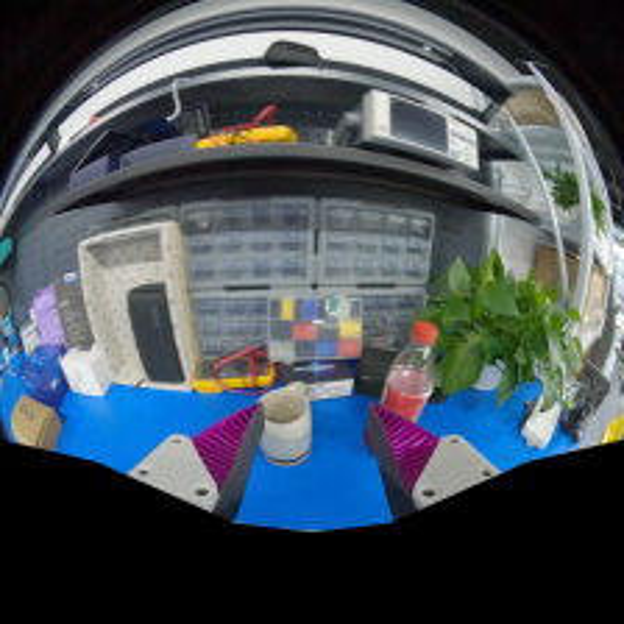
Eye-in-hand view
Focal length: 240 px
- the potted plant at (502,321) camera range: 36 cm
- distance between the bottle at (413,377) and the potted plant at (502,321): 27 cm
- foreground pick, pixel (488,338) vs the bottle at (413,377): the bottle at (413,377)
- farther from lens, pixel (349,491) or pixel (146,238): pixel (146,238)
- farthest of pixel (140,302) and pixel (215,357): pixel (215,357)
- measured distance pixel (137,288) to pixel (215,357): 24 cm
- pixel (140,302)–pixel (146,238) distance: 13 cm
